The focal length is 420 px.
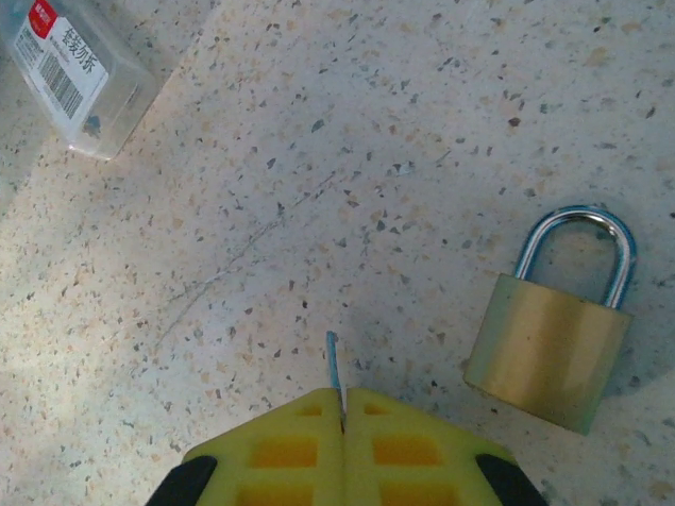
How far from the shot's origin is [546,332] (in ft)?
0.260

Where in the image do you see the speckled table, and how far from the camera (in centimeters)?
(317, 156), 12.2 centimeters

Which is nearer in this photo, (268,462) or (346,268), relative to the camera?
(268,462)

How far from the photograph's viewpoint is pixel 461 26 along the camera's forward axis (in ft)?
0.347

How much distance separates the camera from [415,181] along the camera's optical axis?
0.350 ft

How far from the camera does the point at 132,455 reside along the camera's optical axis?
14.3 centimetres

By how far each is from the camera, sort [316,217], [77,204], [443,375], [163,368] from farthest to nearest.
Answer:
[77,204] > [163,368] > [316,217] > [443,375]

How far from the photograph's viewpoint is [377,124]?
0.114 metres

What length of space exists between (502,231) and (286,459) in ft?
0.218

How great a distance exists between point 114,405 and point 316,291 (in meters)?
0.094

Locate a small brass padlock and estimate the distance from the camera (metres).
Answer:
(550, 349), 0.079 metres

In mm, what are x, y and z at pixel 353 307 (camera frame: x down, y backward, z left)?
(14, -110, -4)

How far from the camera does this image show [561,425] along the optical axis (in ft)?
0.250

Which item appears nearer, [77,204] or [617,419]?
[617,419]

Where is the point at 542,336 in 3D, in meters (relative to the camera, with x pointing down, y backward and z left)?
(0.016, -0.080, -0.040)

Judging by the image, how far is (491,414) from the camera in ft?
0.300

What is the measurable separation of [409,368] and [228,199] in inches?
3.09

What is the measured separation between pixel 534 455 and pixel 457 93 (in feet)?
0.280

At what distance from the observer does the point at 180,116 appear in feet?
0.502
